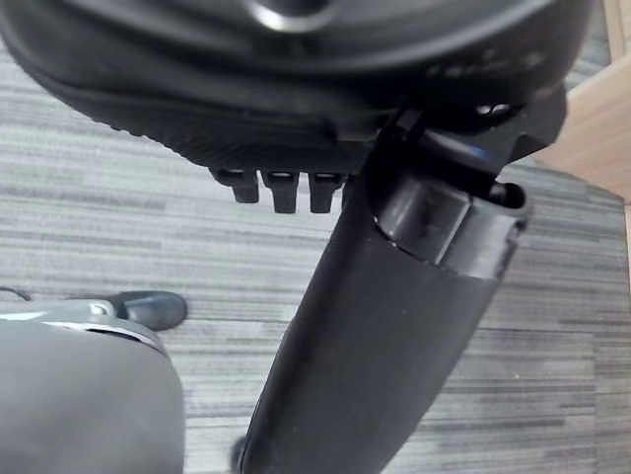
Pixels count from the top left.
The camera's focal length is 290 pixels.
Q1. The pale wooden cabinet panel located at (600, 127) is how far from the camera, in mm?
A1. It's roughly 532 mm from the lens.

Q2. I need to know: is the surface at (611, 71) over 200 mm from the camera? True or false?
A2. True

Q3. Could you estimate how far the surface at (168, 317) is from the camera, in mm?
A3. The camera is 500 mm from the surface at (168, 317).

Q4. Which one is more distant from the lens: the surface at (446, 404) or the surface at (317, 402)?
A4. That would be the surface at (446, 404).

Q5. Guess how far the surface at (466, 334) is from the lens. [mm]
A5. I'd say 54 mm.

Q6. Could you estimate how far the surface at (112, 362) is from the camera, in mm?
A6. 137 mm from the camera.

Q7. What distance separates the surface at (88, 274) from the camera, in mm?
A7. 504 mm.

